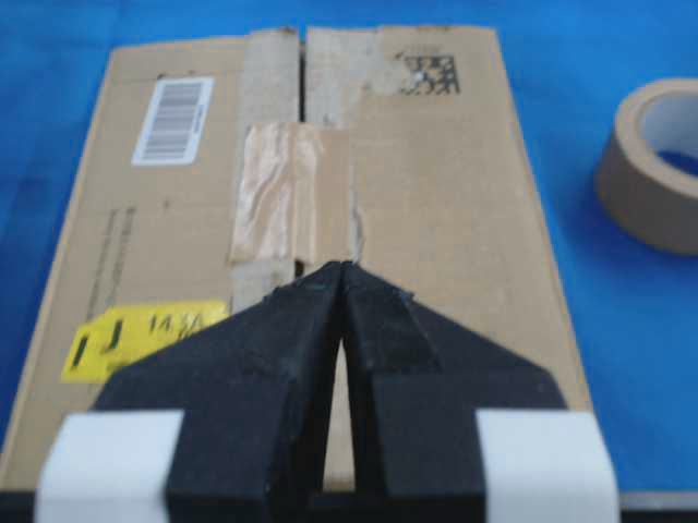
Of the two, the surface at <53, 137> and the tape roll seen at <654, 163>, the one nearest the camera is the tape roll seen at <654, 163>.
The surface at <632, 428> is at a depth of 325 mm.
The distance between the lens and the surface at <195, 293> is 255 mm.
